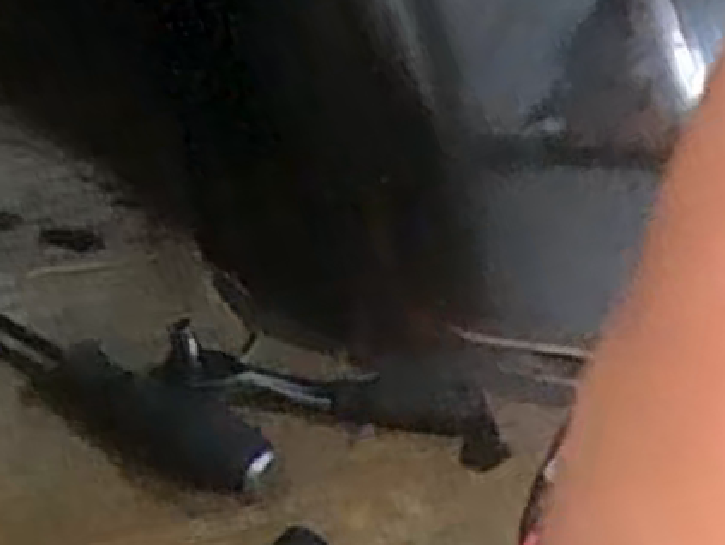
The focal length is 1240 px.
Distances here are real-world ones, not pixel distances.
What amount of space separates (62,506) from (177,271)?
149 millimetres

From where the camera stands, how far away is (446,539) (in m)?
0.541

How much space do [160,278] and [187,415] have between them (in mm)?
93

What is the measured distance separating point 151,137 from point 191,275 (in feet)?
0.344

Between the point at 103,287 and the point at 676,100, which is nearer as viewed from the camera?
the point at 676,100

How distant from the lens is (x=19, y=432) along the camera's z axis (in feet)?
1.887

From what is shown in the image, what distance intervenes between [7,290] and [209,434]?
147 millimetres

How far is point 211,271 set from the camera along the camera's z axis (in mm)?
649

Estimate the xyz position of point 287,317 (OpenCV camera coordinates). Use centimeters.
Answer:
(-3.8, 2.3, 62.6)

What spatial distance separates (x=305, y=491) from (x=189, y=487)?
0.053 metres

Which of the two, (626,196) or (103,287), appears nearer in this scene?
(626,196)

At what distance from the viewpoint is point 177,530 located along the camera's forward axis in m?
0.541

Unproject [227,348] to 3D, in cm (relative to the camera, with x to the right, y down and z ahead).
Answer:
(-6.6, 3.7, 60.3)

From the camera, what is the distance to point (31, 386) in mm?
592

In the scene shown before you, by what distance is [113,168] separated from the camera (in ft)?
2.337

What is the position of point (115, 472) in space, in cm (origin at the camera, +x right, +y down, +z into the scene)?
(-11.3, 9.1, 56.1)

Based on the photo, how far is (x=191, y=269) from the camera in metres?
0.648

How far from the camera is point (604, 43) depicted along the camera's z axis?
56.9cm

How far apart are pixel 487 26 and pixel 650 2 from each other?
7.5 centimetres

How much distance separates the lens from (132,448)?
56.9cm
